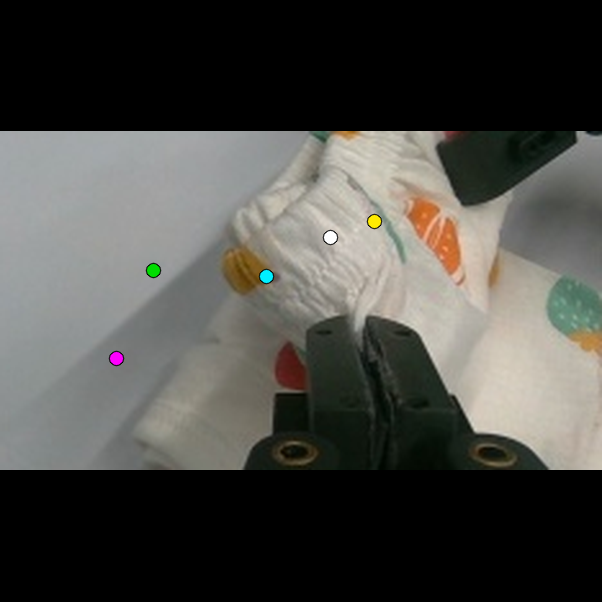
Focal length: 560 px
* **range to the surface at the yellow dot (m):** 0.121
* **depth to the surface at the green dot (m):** 0.176
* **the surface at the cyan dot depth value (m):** 0.109
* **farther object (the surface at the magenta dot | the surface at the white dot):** surface at the magenta dot
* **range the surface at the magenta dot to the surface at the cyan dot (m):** 0.067
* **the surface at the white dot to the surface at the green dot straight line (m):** 0.081
